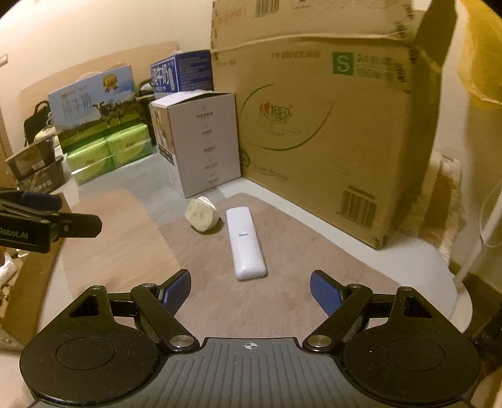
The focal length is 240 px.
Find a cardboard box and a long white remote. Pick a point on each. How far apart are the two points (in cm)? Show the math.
Cardboard box: at (337, 116), depth: about 25.9 cm
Long white remote: at (246, 252), depth: about 29.7 cm
Offset across the image: about 20.4 cm
Depth offset = 29.7 - 25.9 = 3.8 cm
Distance = sqrt(offset across the image^2 + depth offset^2) = sqrt(20.4^2 + 3.8^2) = 20.8 cm
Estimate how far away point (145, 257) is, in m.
0.32
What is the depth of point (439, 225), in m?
0.32
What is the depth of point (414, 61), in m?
0.15
